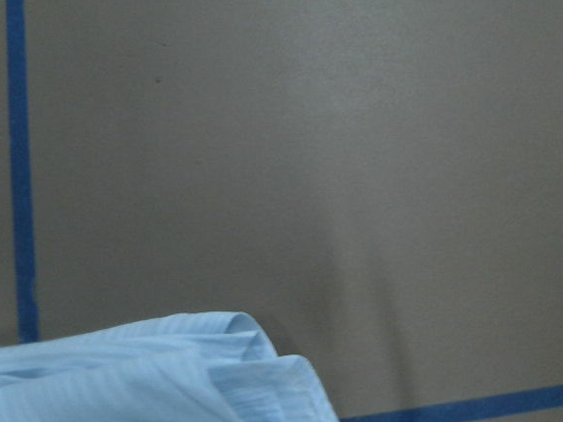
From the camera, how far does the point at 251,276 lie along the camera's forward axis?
225 mm

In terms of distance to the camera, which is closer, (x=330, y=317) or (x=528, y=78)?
(x=330, y=317)

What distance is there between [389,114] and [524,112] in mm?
73

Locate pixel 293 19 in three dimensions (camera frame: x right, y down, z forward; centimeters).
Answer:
(0.7, -10.7, 25.1)

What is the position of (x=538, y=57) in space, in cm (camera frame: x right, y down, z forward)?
(14.3, -8.6, 25.3)

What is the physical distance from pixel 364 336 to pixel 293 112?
4.74 inches

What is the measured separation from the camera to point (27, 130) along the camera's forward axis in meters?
0.233

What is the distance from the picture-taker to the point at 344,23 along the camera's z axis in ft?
0.827

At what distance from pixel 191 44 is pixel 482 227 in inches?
7.15

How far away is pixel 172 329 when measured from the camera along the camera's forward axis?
21.6 cm

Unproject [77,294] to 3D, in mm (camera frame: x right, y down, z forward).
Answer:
(-99, 41, 219)

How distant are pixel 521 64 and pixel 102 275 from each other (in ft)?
0.819

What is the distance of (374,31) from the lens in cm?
25.2

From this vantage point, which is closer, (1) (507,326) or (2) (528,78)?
(1) (507,326)

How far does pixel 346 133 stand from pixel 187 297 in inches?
4.62

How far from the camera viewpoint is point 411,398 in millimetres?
217

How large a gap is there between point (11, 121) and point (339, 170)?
173mm

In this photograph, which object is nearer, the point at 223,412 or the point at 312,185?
the point at 223,412

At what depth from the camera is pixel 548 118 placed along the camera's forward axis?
247 mm

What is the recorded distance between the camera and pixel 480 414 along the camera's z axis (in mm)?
217

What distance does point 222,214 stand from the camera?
0.755 feet
